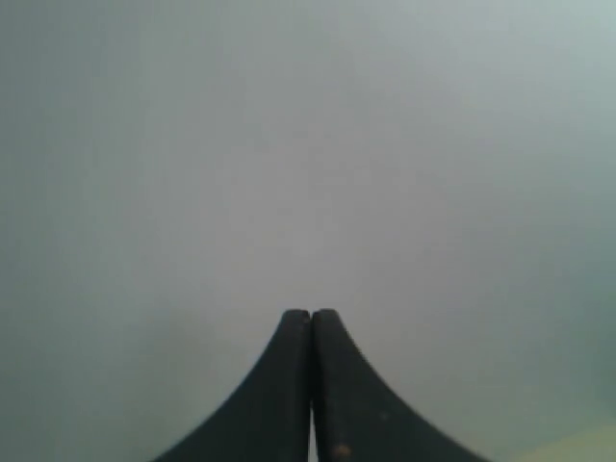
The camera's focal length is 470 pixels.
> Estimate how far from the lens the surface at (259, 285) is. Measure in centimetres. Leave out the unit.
52.9
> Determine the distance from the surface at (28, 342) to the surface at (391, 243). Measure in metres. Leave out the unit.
0.406
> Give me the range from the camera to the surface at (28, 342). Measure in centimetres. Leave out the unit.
50.8
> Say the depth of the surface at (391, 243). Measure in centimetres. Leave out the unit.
54.0
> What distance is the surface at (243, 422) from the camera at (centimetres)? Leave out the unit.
7.0
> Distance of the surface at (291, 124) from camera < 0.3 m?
no
